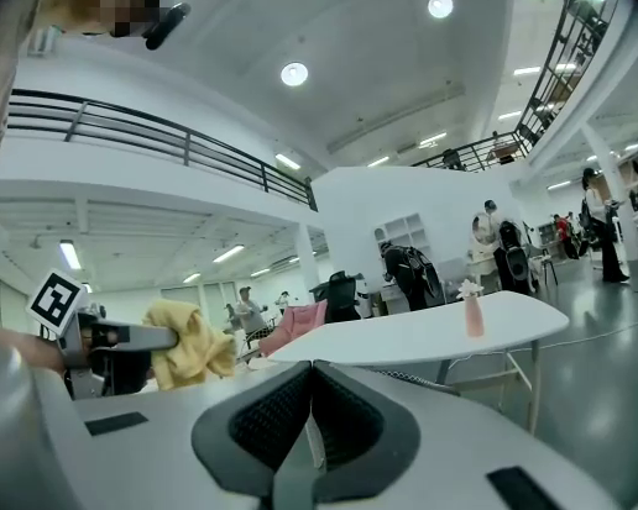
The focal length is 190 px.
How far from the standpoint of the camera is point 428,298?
2.43 meters

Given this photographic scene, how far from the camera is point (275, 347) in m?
1.88

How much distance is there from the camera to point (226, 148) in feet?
9.05

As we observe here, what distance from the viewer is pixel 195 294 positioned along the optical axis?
21.082 feet

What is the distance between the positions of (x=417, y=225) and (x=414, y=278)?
136.3cm

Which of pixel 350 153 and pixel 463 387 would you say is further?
pixel 350 153

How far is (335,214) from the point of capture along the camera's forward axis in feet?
14.01

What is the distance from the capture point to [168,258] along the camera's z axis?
383.4 centimetres

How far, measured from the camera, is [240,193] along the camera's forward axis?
8.494 ft

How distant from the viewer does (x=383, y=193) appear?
147.14 inches

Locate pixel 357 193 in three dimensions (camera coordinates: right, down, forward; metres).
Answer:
(0.864, -1.376, 4.023)

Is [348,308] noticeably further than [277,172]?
No

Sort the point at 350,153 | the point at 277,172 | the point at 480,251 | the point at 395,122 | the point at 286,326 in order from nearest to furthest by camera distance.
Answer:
the point at 286,326
the point at 480,251
the point at 277,172
the point at 395,122
the point at 350,153

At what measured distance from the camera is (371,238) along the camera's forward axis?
3.79 m

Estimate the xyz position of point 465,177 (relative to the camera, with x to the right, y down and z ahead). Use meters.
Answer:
(2.917, -1.587, 3.071)

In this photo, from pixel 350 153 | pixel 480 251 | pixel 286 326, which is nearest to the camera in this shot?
pixel 286 326

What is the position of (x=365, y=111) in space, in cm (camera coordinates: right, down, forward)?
(156.3, -482.1, 538.2)

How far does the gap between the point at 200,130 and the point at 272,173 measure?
1712mm

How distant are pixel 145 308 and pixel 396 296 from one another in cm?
752.3

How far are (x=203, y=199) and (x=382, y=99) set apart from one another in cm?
625.2

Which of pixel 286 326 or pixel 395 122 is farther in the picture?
pixel 395 122

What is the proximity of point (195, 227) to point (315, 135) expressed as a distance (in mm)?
5247

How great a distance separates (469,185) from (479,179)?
11.20 inches
